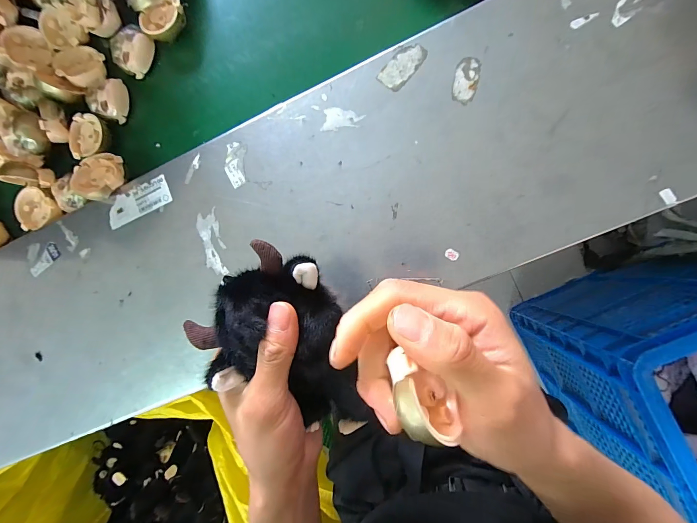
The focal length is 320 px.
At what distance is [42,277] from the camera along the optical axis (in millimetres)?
362

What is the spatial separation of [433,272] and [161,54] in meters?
0.394

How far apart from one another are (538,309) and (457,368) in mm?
817

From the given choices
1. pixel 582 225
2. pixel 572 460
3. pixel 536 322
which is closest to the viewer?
pixel 572 460

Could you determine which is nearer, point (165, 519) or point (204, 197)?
point (204, 197)

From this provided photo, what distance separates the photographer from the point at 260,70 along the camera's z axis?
0.356 meters

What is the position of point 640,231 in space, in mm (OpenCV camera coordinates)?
(823, -84, 898)

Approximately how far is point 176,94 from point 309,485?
0.417m

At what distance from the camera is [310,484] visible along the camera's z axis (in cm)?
23.2

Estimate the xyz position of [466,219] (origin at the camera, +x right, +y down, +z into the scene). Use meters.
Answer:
(0.110, -0.039, 0.298)

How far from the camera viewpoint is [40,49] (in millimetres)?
384

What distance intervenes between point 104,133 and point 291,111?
0.225 m

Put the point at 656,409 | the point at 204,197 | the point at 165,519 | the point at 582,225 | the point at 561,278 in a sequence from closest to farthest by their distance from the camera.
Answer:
the point at 582,225 < the point at 204,197 < the point at 656,409 < the point at 165,519 < the point at 561,278

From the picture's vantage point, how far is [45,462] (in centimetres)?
65.0

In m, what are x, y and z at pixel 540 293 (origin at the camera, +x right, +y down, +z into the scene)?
(0.564, 0.093, 0.935)

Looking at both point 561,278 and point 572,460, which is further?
point 561,278

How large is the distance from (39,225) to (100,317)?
0.133 m

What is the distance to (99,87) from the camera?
14.28 inches

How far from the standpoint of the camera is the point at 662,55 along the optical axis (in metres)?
0.280

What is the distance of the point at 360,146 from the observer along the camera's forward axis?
0.314 meters

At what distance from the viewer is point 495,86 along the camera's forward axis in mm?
295

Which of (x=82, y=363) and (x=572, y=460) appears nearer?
(x=572, y=460)

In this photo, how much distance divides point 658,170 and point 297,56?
1.199 feet
